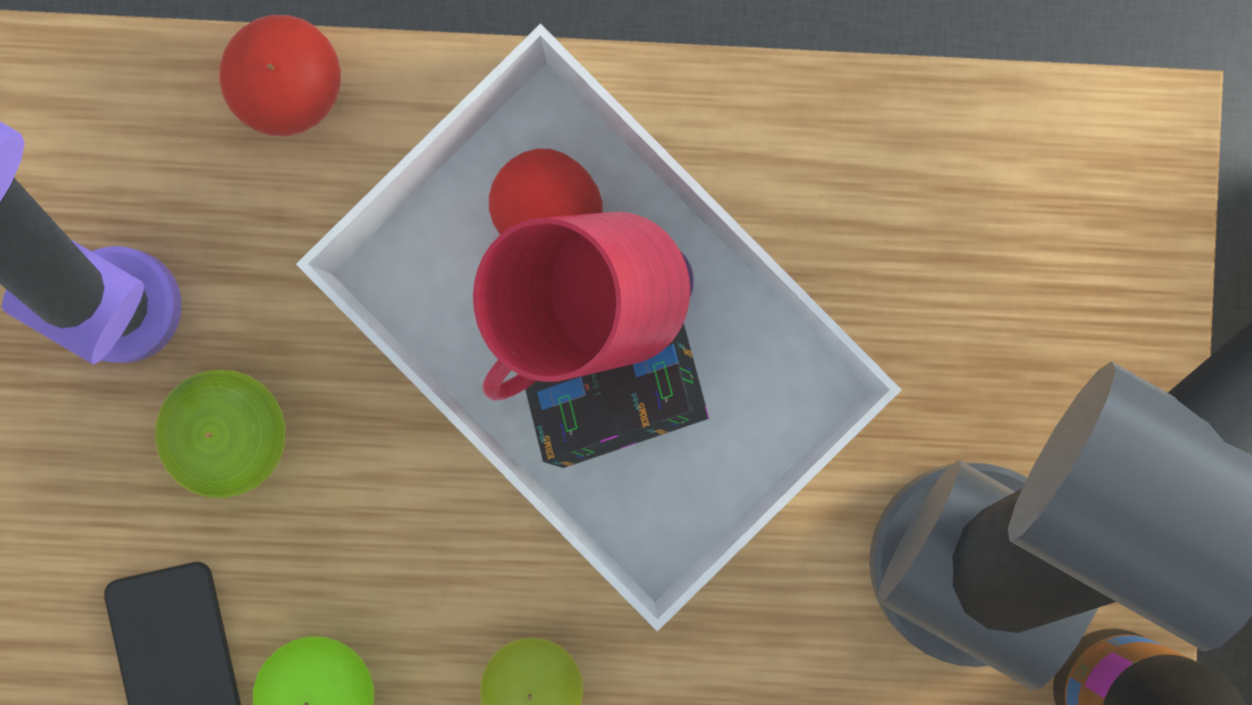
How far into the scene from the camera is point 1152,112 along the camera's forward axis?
151.1cm

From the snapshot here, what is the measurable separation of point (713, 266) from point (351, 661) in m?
0.33

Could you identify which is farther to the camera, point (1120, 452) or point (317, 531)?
point (317, 531)

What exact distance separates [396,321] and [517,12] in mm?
694

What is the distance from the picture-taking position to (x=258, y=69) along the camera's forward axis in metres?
1.44

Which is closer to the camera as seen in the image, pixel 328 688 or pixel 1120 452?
pixel 1120 452

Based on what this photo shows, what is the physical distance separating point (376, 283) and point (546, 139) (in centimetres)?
14.1

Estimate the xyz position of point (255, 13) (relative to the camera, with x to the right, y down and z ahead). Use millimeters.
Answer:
(-332, -303, 2135)

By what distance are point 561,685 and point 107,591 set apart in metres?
0.29

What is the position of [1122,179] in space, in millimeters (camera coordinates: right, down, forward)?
(315, -110, 1511)

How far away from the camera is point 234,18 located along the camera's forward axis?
2135mm

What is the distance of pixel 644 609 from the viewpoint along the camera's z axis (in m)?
1.39

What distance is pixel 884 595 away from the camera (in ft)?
4.56

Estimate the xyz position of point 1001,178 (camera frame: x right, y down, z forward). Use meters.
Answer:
(0.238, -0.110, 1.510)

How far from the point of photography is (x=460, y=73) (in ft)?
4.96

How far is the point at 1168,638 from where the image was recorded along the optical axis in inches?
59.28

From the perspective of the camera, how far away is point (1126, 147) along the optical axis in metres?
1.51

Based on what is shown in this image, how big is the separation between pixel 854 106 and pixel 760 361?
173mm

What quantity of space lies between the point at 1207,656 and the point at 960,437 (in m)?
0.72

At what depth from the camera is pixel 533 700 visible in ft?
4.74
